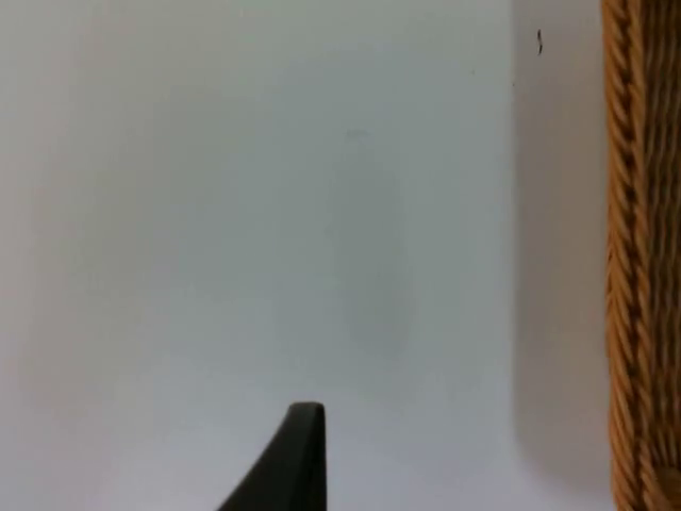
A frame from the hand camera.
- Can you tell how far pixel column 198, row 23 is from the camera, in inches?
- 13.5 inches
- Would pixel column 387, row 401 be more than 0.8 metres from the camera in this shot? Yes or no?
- No
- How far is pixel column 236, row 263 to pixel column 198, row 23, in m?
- 0.128 metres
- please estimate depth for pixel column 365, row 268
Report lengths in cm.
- 32.2 centimetres
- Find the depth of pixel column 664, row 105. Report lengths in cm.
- 31.8 centimetres
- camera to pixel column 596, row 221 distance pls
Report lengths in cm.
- 32.4 centimetres
